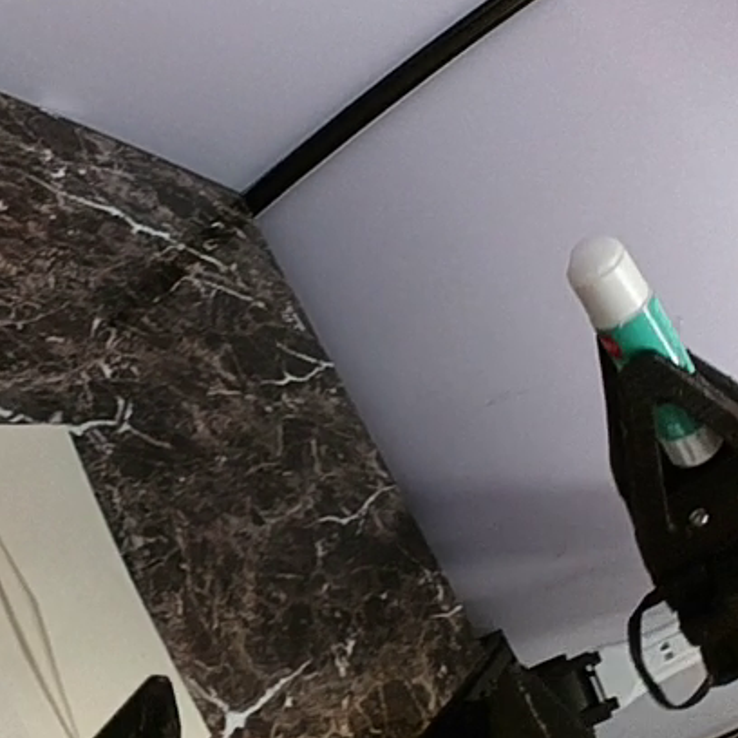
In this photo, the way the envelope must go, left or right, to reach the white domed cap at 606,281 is right.
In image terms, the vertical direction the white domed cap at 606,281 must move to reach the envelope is down.
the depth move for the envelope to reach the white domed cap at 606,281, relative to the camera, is closer
